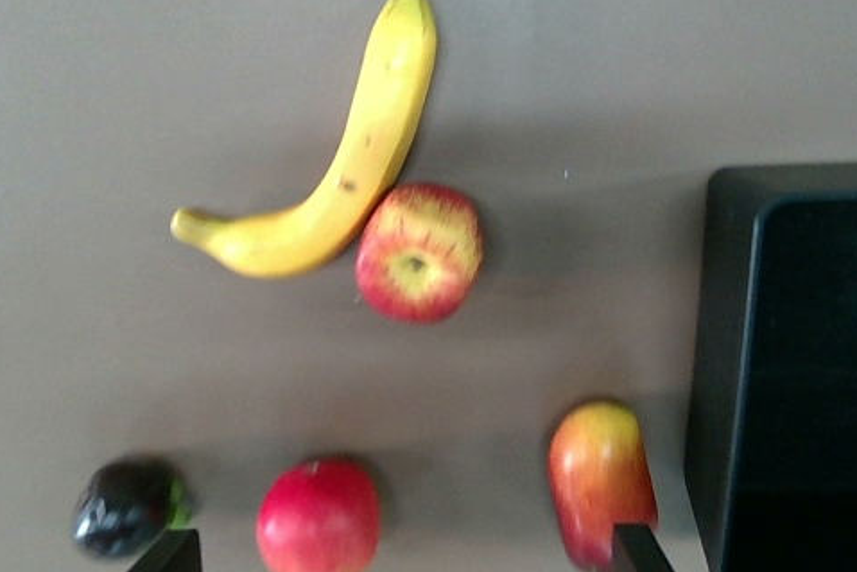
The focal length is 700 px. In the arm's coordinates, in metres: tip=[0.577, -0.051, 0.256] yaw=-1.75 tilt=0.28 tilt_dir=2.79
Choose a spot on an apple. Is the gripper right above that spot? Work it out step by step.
Apple: pixel (418, 253)
Spot straight below the gripper: (453, 260)
Error right in the image ≈ -0.018 m
Error up in the image ≈ 0.003 m
Image right, in the arm's axes = (cos(yaw), sin(yaw)) = (cos(-1.75), sin(-1.75)) = (-0.178, -0.984)
Image up, in the arm's axes = (-sin(yaw), cos(yaw)) = (0.984, -0.178)
Move = error right * image right + error up * image up = -0.018 * (-0.178, -0.984) + 0.003 * (0.984, -0.178) = (0.006, 0.017) m
New position = tip + move = (0.577, -0.051) + (0.006, 0.017) = (0.583, -0.034) m
Distance to move = sqrt(0.006^2 + 0.017^2) = 0.018 m
Lined up (within 0.02 m)? 0.018 < 0.02, so yes
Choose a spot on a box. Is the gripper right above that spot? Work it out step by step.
Box: pixel (718, 345)
Spot straight below the gripper: (453, 260)
Error right in the image ≈ 0.140 m
Error up in the image ≈ -0.052 m
Image right, in the arm's axes = (cos(yaw), sin(yaw)) = (cos(-1.75), sin(-1.75)) = (-0.178, -0.984)
Image up, in the arm's axes = (-sin(yaw), cos(yaw)) = (0.984, -0.178)
Move = error right * image right + error up * image up = 0.140 * (-0.178, -0.984) + (-0.052) * (0.984, -0.178) = (-0.076, -0.129) m
New position = tip + move = (0.577, -0.051) + (-0.076, -0.129) = (0.501, -0.180) m
Distance to move = sqrt((-0.076)^2 + (-0.129)^2) = 0.150 m
Lined up (within 0.02 m)? 0.150 >= 0.02, so no
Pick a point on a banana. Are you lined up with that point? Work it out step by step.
Banana: pixel (368, 149)
Spot straight below the gripper: (453, 260)
Error right in the image ≈ -0.046 m
Error up in the image ≈ 0.051 m
Image right, in the arm's axes = (cos(yaw), sin(yaw)) = (cos(-1.75), sin(-1.75)) = (-0.178, -0.984)
Image up, in the arm's axes = (-sin(yaw), cos(yaw)) = (0.984, -0.178)
Move = error right * image right + error up * image up = -0.046 * (-0.178, -0.984) + 0.051 * (0.984, -0.178) = (0.058, 0.036) m
New position = tip + move = (0.577, -0.051) + (0.058, 0.036) = (0.635, -0.015) m
Distance to move = sqrt(0.058^2 + 0.036^2) = 0.068 m
Lined up (within 0.02 m)? 0.068 >= 0.02, so no
